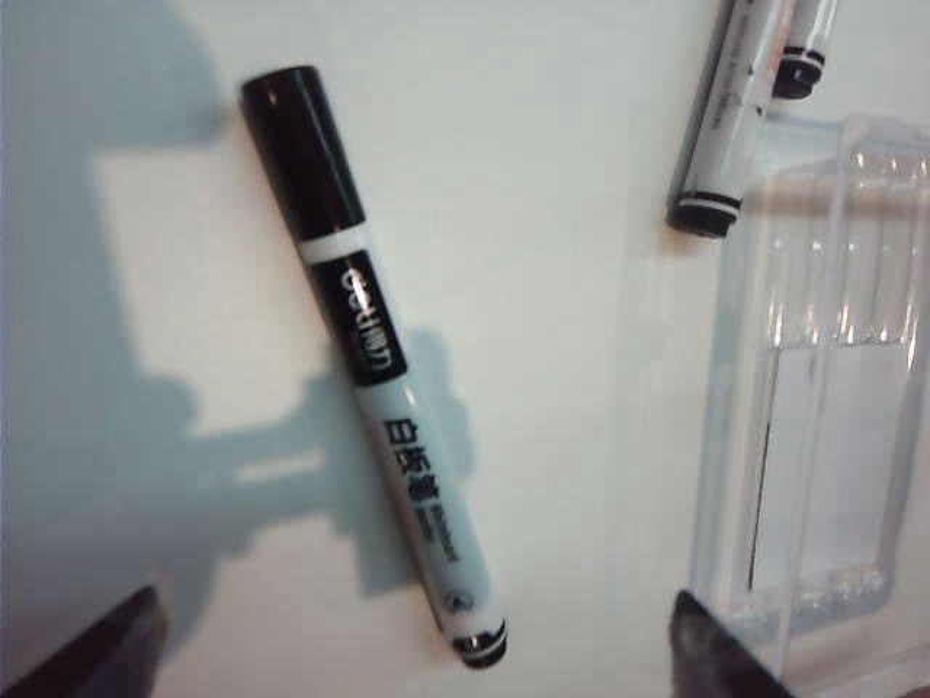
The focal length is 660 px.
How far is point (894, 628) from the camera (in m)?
0.264
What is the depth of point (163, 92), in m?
0.131
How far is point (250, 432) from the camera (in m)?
0.147
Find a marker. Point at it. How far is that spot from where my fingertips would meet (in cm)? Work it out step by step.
Where the fingertips would meet: pixel (412, 615), depth ≈ 9.5 cm
Marker: pixel (285, 108), depth ≈ 12.9 cm
Forward = object depth - fingertip depth = 12.9 - 9.5 = 3.4 cm
Right of the fingertips ≈ -2.8 cm
Down from the fingertips ≈ -8.5 cm
Straight-line distance = sqrt(forward^2 + right^2 + down^2) = sqrt(3.4^2 + (-2.8)^2 + (-8.5)^2) = 9.6 cm
